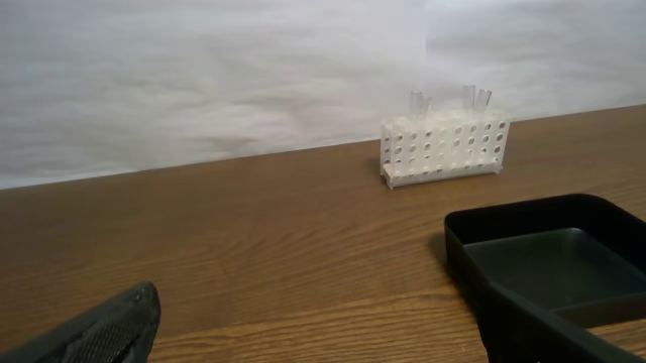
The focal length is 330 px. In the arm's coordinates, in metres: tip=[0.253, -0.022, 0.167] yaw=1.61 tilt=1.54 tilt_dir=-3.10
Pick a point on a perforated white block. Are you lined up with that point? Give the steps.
Perforated white block: pixel (442, 146)
Going straight down, the gripper lands: below the picture
Error right in the picture: about 0.153 m
Error up in the picture: about 0.392 m
Picture right, in the arm's axes = (cos(yaw), sin(yaw)) = (cos(1.61), sin(1.61)) = (-0.039, 0.999)
Picture up, in the arm's axes = (-sin(yaw), cos(yaw)) = (-0.999, -0.039)
Move = error right * picture right + error up * picture up = 0.153 * (-0.039, 0.999) + 0.392 * (-0.999, -0.039) = (-0.398, 0.138) m
Target = tip + move = (0.253, -0.022) + (-0.398, 0.138) = (-0.145, 0.116) m
Distance to move = sqrt((-0.398)^2 + 0.138^2) = 0.421 m
Lined up (within 0.02 m)? 0.421 >= 0.02, so no
